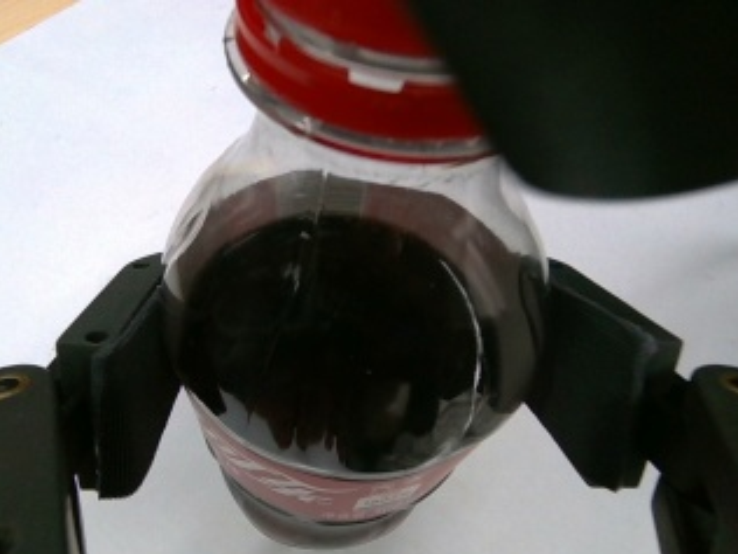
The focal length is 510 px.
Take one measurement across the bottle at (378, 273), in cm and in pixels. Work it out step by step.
True span ≈ 6.3 cm
Opposite edges: (166, 273), (545, 273)
Span in pixels = 545 - 166 = 379 px
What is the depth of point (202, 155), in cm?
31.1
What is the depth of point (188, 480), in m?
0.21
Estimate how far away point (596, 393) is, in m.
0.08
